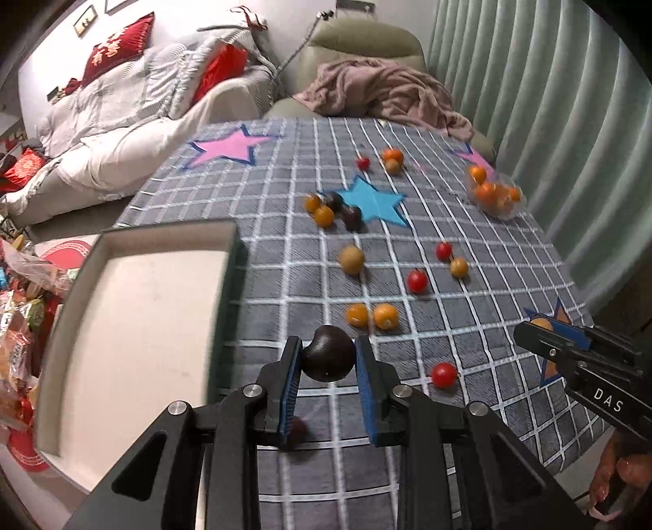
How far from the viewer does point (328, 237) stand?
0.936 ft

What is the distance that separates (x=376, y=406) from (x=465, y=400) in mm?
163

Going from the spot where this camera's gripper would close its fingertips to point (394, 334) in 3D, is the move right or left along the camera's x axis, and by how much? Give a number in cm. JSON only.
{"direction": "right", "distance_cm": 5.9}

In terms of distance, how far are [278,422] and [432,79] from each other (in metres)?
1.281

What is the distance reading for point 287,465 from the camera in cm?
14.4

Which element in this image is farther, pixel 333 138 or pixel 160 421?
pixel 333 138

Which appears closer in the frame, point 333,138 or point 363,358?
point 363,358

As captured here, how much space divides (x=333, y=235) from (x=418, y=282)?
0.365ft

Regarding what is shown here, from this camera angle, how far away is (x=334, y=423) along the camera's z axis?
0.167 meters

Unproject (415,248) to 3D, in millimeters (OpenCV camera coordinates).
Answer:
(103, -36, 286)

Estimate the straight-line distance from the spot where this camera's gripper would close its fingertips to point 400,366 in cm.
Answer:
9.8

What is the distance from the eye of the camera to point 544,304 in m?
0.250

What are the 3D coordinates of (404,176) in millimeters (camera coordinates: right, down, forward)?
(131, -176, 395)

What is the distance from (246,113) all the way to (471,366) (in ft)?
3.317

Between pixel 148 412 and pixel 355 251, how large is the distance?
244 millimetres

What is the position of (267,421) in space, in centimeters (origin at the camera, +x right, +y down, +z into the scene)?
(-1.9, 4.4, 6.8)

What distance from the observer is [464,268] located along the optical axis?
0.835 feet

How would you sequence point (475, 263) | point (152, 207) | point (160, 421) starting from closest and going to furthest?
1. point (160, 421)
2. point (475, 263)
3. point (152, 207)

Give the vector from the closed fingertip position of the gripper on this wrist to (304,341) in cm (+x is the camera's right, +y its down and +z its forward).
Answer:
(-2.0, 1.8, 7.7)

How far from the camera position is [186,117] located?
757 millimetres

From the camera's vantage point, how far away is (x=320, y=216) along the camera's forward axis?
0.942 feet

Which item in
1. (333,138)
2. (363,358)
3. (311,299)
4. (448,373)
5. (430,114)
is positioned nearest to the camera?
(363,358)

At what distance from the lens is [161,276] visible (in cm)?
23.2

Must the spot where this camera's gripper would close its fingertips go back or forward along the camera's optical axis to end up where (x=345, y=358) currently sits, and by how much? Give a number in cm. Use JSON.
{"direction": "back", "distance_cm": 2.0}

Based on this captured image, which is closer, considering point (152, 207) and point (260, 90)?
point (152, 207)

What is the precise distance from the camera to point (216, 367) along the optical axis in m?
0.176

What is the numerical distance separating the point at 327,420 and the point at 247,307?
0.122 meters
